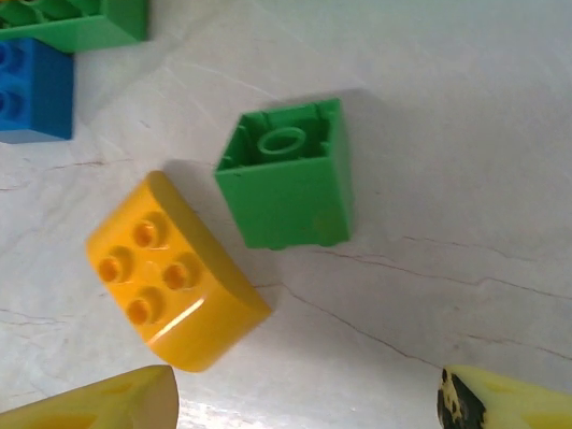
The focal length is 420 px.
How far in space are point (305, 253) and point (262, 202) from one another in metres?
0.029

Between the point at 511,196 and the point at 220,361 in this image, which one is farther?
the point at 220,361

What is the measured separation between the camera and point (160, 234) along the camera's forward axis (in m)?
0.126

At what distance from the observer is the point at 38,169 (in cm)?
16.9

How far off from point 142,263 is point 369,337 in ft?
0.238

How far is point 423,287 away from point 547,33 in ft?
0.262

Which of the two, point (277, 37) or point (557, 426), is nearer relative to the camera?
point (557, 426)

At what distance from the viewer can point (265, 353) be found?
0.137 metres

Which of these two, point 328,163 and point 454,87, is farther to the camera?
point 454,87

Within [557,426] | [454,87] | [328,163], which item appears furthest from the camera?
[454,87]

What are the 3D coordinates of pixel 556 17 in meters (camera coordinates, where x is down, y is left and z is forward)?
(-0.055, -0.076, 0.117)

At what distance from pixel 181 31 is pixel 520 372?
0.155 meters

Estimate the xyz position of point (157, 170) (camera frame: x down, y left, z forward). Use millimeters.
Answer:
(-16, 46, 153)

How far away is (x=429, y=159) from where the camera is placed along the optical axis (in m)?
0.125

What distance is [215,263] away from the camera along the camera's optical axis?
0.129 m

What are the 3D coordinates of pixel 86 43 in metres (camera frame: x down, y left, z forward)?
(-0.061, 0.071, 0.155)

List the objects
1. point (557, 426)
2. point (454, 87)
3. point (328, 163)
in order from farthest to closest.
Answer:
point (454, 87)
point (328, 163)
point (557, 426)

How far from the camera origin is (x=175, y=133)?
5.95 inches

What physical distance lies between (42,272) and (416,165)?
14.5 cm

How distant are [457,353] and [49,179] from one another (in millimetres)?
159

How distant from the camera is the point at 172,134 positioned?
0.497ft

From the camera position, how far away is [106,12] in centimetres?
13.5

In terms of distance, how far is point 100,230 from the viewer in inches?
5.55
